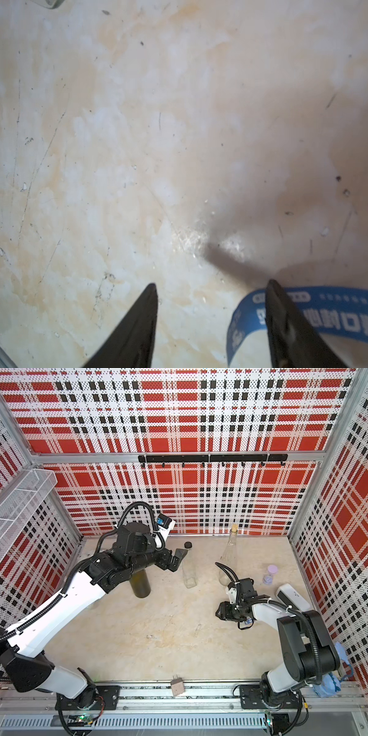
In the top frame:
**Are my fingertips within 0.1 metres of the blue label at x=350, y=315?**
yes

